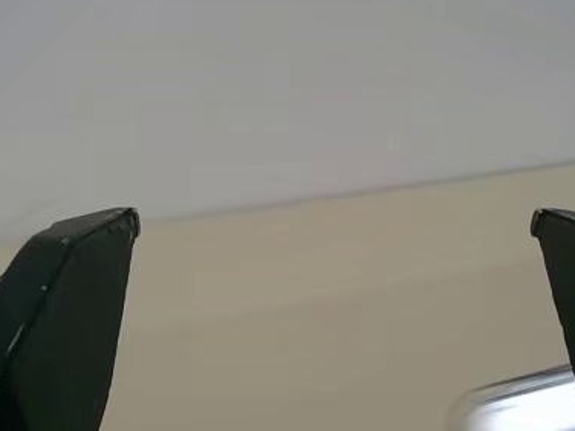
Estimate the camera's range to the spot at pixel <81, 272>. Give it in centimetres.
~7.7 centimetres.
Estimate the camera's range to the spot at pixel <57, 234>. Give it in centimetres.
~8.0 centimetres.
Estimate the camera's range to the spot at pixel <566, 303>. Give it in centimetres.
~9.4 centimetres.
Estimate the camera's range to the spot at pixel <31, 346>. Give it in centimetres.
~6.4 centimetres.
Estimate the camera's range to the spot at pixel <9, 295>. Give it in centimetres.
~6.8 centimetres.
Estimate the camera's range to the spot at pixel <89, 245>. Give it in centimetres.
~8.0 centimetres.
